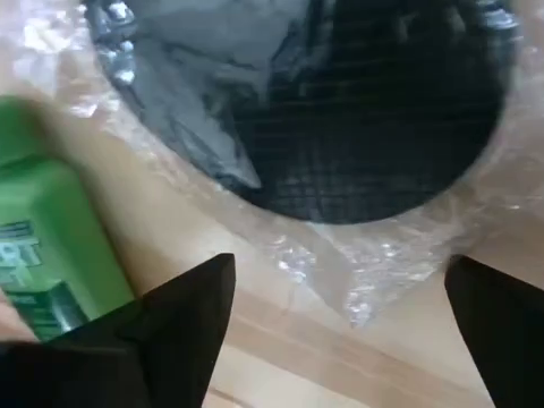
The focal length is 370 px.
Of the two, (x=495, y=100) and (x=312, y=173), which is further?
(x=312, y=173)

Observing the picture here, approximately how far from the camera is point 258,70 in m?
0.086

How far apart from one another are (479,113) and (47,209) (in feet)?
0.398

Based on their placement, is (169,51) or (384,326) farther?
(384,326)

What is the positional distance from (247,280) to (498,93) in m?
0.096

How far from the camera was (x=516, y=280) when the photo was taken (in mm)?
78

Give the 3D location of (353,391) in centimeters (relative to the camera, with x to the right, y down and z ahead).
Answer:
(3.5, 8.0, 15.2)

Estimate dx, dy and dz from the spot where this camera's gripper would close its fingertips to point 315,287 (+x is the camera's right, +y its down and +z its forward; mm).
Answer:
(-6, 9, 17)

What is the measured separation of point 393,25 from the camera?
0.074 meters

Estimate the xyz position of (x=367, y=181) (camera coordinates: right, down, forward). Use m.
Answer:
(0.025, -0.006, 0.093)

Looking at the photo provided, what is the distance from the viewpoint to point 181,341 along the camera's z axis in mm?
73

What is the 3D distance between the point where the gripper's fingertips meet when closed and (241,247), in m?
0.035

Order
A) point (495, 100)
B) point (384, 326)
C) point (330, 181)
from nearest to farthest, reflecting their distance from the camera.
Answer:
point (495, 100), point (330, 181), point (384, 326)

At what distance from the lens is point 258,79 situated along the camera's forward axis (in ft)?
0.285

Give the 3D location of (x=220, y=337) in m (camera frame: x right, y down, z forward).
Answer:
(-0.013, 0.034, 0.095)

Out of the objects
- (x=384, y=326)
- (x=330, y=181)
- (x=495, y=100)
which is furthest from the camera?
(x=384, y=326)

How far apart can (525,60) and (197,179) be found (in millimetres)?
89

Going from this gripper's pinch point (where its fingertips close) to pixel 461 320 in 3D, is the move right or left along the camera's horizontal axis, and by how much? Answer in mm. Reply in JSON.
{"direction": "right", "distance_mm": 29}

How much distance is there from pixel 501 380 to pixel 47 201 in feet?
0.425

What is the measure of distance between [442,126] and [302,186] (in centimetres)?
3.8

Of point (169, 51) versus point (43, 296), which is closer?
point (169, 51)

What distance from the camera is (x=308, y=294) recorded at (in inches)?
5.02

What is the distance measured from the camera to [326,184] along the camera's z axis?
9.6cm

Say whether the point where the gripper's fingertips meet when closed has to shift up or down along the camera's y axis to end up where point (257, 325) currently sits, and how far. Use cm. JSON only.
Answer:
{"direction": "down", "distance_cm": 2.9}

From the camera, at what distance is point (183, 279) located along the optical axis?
0.087 meters

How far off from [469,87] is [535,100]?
1.5 cm

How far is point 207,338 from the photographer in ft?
0.283
